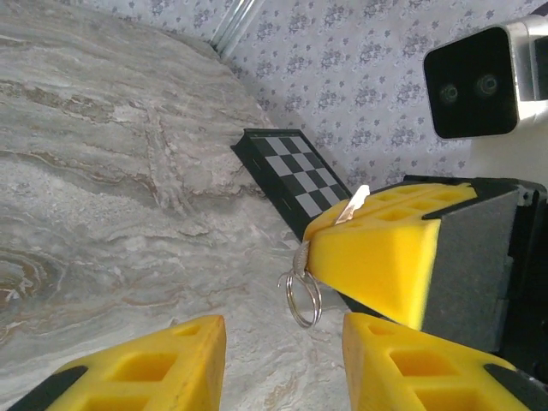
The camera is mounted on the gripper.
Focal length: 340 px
> lateral offset of the key at (352, 205) from the gripper fingers?
[A] left 0.025 meters
[B] right 0.025 meters
[B] right 0.025 meters
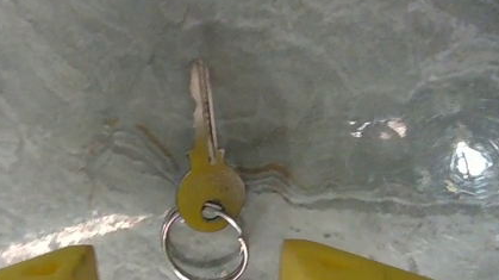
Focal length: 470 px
> lateral offset of the key at (205, 149) from the gripper fingers?
right 0.004 meters
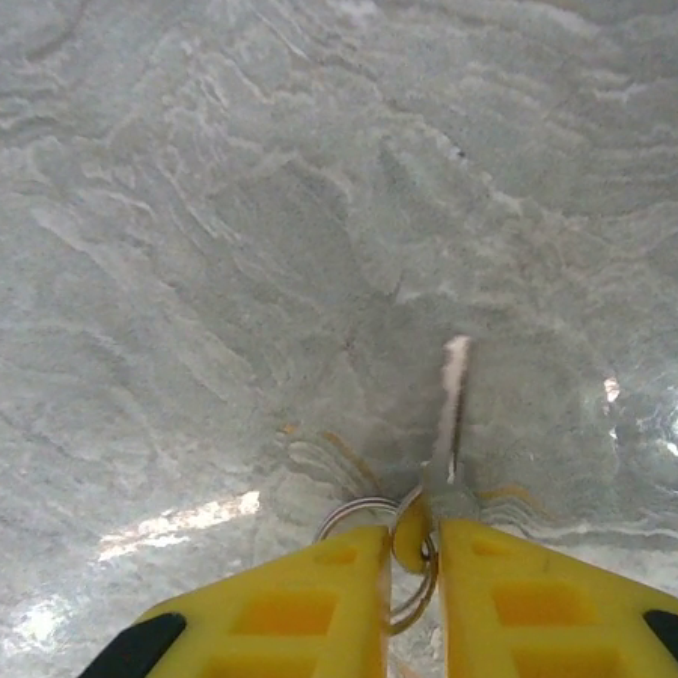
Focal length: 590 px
> lateral offset of the key at (452, 401) from the gripper fingers?
right 0.006 meters
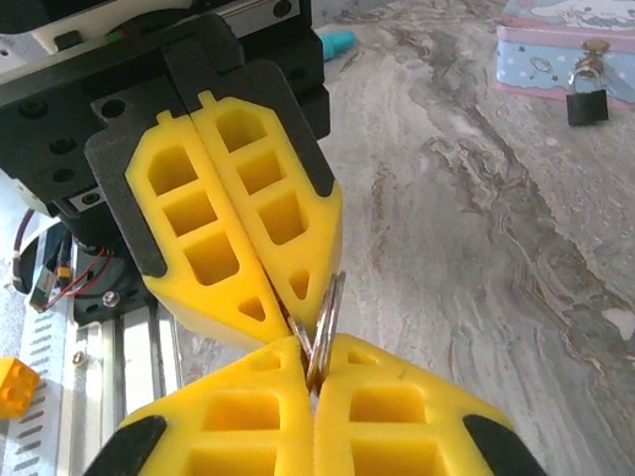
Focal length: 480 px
> lateral offset of the padlock at (585, 100) from the gripper fingers?
[A] right 0.249 meters
[B] left 0.249 meters
[A] right 0.249 meters
